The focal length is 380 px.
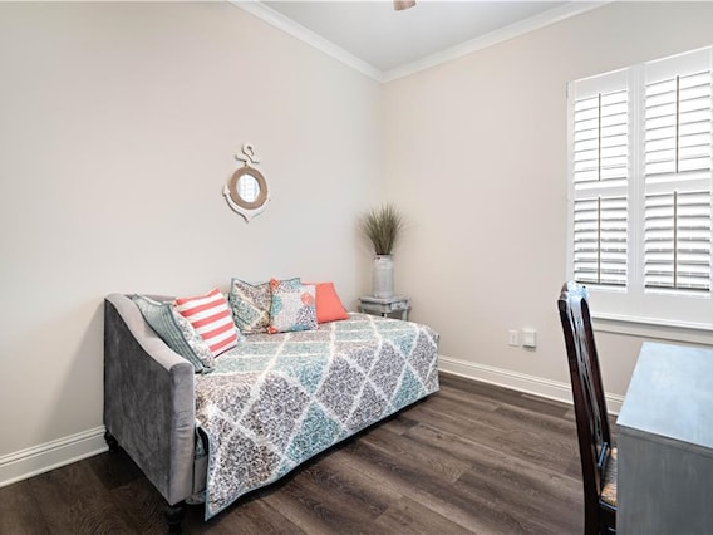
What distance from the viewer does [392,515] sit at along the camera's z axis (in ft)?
5.30

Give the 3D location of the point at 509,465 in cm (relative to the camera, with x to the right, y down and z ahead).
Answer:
(81, 104, 195)

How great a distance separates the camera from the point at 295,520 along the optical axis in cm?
161

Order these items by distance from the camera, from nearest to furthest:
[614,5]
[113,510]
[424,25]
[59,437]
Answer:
[113,510] → [59,437] → [614,5] → [424,25]

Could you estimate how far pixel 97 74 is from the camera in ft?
7.06

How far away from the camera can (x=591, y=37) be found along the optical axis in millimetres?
2571

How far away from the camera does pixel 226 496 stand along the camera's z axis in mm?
1628

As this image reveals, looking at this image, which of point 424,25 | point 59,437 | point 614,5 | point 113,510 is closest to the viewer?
point 113,510

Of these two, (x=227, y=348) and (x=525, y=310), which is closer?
(x=227, y=348)

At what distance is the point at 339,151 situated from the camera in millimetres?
3526

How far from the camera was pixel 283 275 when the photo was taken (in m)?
3.11

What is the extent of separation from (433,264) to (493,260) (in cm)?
59

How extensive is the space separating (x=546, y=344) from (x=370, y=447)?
1591 millimetres

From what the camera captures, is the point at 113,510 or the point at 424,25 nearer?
the point at 113,510

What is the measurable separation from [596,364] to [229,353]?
184 centimetres

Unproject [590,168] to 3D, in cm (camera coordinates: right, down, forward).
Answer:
(165, -69, 258)

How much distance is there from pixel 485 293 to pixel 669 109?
67.9 inches

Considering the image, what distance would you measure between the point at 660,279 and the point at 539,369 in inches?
41.2

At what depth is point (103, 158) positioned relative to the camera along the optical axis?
7.16 feet

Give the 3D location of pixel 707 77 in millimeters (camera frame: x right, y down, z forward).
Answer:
(2080, -1125, 2146)

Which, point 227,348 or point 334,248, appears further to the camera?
point 334,248

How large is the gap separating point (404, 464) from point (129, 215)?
2.12 meters

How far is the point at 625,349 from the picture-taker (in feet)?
8.14
